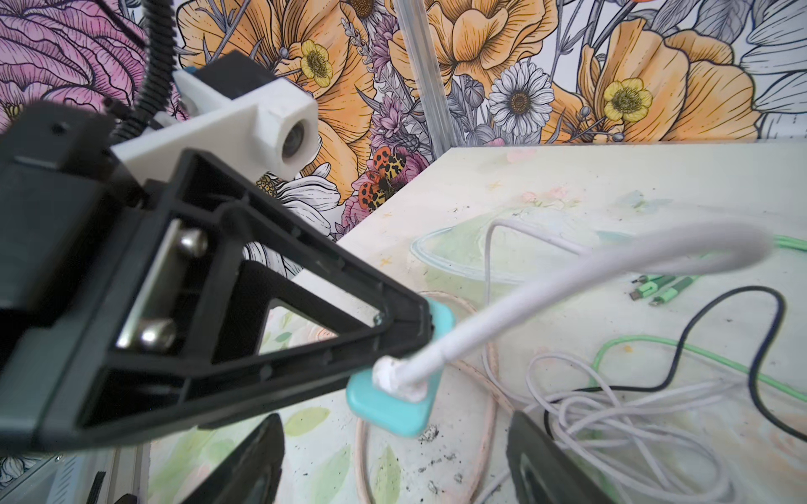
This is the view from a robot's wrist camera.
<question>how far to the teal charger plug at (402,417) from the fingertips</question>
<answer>2.0 cm.</answer>
